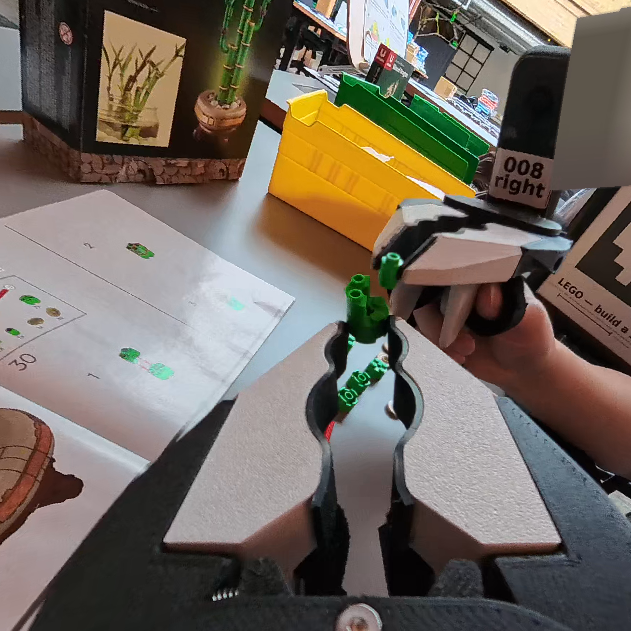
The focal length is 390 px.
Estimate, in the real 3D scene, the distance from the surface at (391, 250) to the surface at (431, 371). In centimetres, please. 6.1 centimetres
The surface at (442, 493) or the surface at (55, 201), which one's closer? the surface at (442, 493)
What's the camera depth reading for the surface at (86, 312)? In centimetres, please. 25.1 centimetres
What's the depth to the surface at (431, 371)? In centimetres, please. 9.9 centimetres
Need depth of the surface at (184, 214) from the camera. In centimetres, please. 38.6 centimetres
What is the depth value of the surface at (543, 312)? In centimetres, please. 21.9 centimetres
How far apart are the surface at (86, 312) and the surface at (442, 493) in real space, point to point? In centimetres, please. 24.3 centimetres
